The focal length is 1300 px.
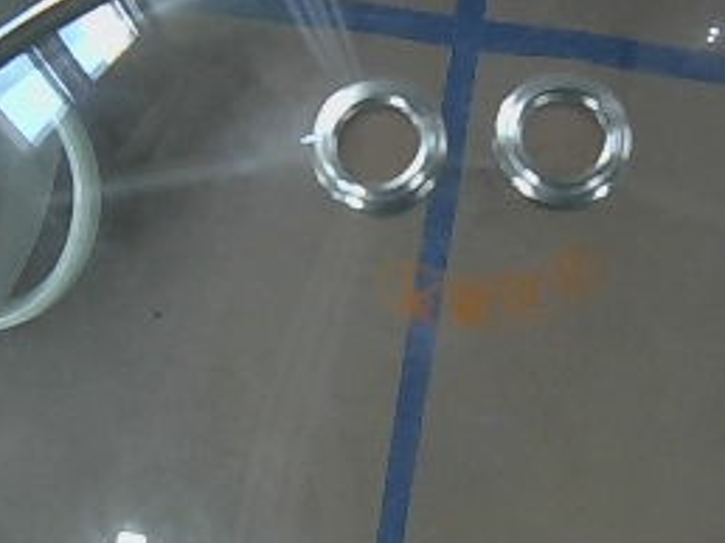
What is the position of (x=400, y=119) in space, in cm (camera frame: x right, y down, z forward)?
(1.0, -4.0, 34.7)

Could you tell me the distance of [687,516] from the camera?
0.43 metres

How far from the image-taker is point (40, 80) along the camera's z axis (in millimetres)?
197

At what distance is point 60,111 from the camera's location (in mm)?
204

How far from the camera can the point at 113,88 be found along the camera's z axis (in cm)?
20.7

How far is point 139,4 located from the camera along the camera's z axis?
7.71 inches

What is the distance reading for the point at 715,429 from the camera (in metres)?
0.42

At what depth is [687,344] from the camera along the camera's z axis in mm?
411

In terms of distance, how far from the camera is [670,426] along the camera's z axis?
1.373ft

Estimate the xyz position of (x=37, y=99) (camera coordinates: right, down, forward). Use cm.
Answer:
(-4.8, -2.5, 20.0)

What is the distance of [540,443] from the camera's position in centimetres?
41.7
